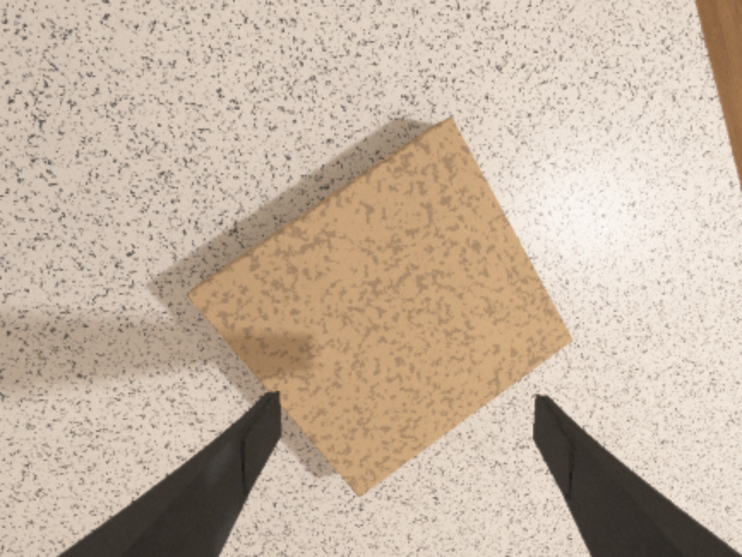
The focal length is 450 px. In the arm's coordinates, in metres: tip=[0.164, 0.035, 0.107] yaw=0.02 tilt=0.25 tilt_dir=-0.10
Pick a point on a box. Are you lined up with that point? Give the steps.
Box: pixel (388, 307)
Going straight down, the gripper lands at: (371, 345)
Gap right in the picture ≈ 0.008 m
Gap up in the picture ≈ 0.018 m
Picture right, in the arm's axes = (cos(yaw), sin(yaw)) = (cos(0.02), sin(0.02)) = (1.000, 0.020)
Picture up, in the arm's axes = (-sin(yaw), cos(yaw)) = (-0.020, 1.000)
Move = gap right × picture right + gap up × picture up = 0.008 × (1.000, 0.020) + 0.018 × (-0.020, 1.000) = (0.008, 0.018) m
Target = tip + move = (0.164, 0.035) + (0.008, 0.018) = (0.172, 0.053) m
Length of the move = √(0.008² + 0.018²) = 0.01970 m
Lined up (within 0.02 m)? 0.01970 < 0.02, so yes
